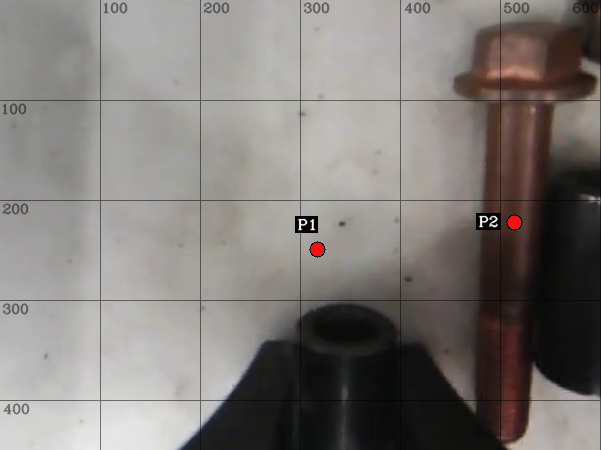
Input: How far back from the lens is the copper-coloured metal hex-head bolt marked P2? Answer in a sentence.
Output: The image puts the copper-coloured metal hex-head bolt marked P2 at a depth of 0.096 m.
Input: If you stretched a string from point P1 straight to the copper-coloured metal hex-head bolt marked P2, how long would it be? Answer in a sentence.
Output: Point P1 and the copper-coloured metal hex-head bolt marked P2 are 0.036 m apart.
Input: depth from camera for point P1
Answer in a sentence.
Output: From the viewpoint of this photo, point P1 is 0.115 m away.
